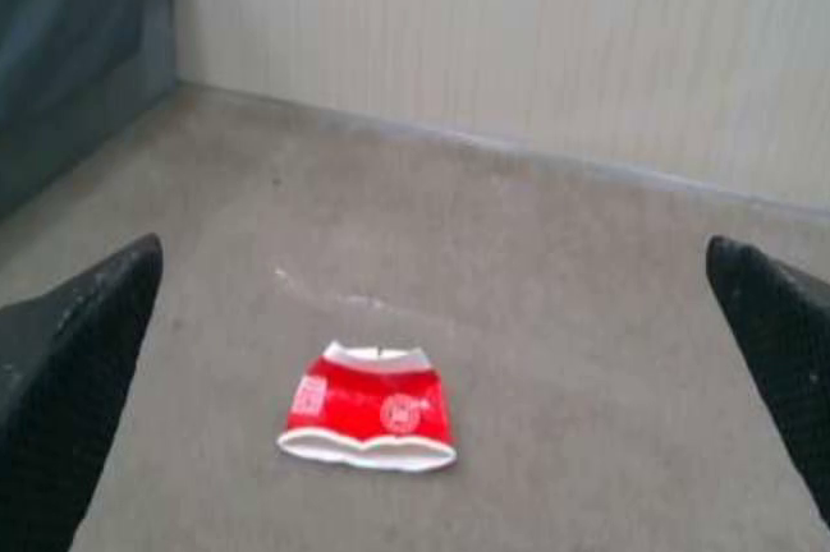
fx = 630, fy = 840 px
### The flattened red-and-white paper cup seen at (368, 409), length end to end?
[1] 156 mm
[2] 77 mm
1

### i need the depth for the flattened red-and-white paper cup seen at (368, 409)
[1] 1222 mm
[2] 2394 mm
[3] 623 mm
3

